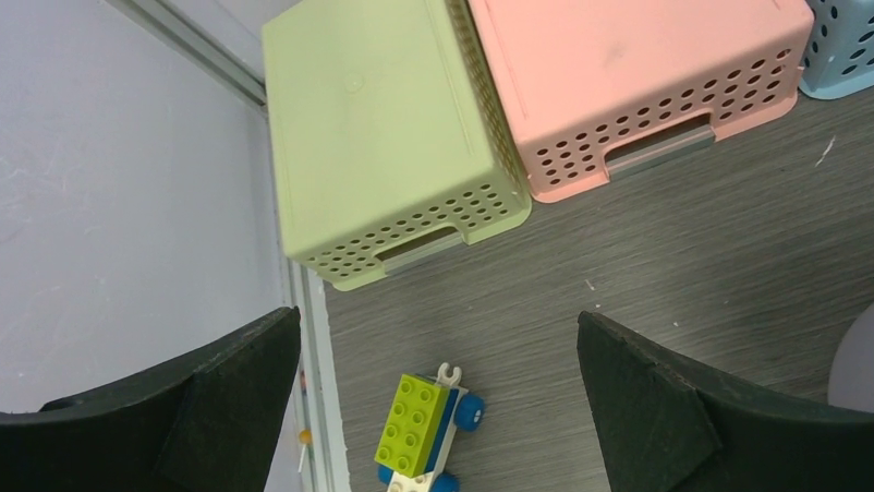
Question: If you want to line up with the pink basket located at (640, 75), is it a left or a right move?
Answer: right

Question: What's the straight-line gap from fingertip to the blue basket located at (854, 57)? A rough figure will do.
Answer: 14 inches

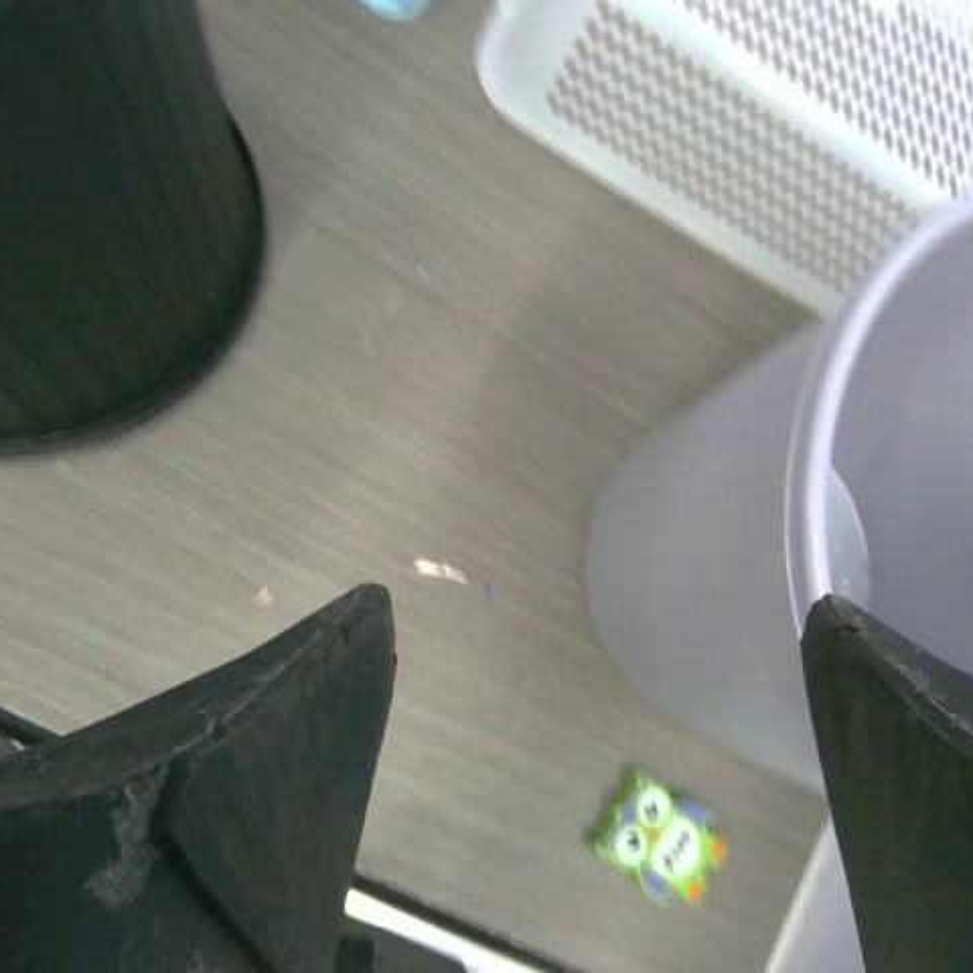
Question: If you want to line up with the white basket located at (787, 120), is it a left or a right move?
Answer: right

